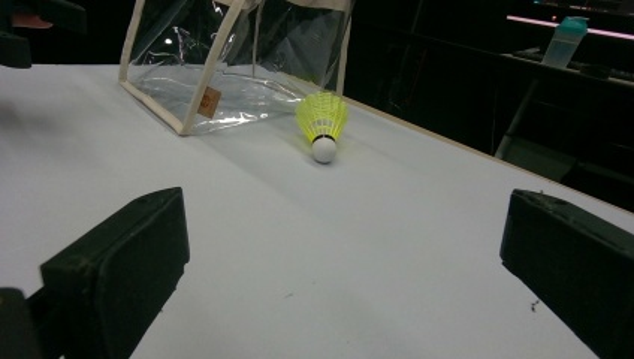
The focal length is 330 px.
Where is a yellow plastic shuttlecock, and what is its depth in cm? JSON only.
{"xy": [322, 108], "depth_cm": 36.9}
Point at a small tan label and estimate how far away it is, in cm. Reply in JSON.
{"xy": [210, 100], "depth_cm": 35.0}
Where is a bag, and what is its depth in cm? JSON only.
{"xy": [208, 63], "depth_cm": 34.1}
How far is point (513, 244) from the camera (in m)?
0.085
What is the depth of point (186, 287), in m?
0.185
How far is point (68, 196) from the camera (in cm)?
23.4
